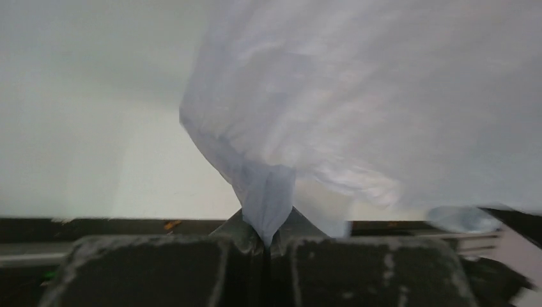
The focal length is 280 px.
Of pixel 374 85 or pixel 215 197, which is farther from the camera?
pixel 215 197

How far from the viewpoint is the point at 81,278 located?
0.031 m

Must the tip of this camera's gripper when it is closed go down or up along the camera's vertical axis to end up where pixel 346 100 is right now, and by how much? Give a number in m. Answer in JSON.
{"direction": "up", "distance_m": 0.066}

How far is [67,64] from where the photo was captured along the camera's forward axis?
8.19 inches

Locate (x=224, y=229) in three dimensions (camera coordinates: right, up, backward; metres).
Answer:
(-0.015, -0.023, -0.082)

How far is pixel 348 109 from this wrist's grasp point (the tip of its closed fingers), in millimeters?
130

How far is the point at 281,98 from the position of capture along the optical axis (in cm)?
23.9

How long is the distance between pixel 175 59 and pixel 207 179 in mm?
120

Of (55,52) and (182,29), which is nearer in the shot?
(55,52)

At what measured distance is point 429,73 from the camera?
0.798 feet

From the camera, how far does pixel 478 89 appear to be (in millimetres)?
247

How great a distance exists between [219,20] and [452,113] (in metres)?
0.229

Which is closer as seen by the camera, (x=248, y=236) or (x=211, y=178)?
(x=248, y=236)

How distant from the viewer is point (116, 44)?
219 mm

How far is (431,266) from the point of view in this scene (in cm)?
3.1

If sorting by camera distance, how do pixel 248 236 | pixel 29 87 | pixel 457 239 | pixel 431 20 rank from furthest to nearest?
1. pixel 457 239
2. pixel 431 20
3. pixel 29 87
4. pixel 248 236

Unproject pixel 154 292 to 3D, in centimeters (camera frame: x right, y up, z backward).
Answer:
(-1.3, -1.5, -3.0)

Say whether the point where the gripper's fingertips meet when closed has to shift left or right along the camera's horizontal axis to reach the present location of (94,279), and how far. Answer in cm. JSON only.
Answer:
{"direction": "left", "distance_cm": 1.8}

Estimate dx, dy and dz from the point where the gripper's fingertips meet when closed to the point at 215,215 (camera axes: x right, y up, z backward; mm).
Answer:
(-61, -49, -152)

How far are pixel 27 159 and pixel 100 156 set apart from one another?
48 millimetres

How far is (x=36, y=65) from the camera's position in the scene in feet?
0.656

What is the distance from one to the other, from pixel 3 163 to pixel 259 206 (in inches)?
8.79

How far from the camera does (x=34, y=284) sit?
0.219m

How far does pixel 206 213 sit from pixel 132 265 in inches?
10.82

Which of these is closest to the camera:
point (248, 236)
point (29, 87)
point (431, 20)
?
point (248, 236)

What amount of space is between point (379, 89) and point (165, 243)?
0.807ft

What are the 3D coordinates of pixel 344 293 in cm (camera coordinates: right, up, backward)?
(0.8, -1.5, -2.9)
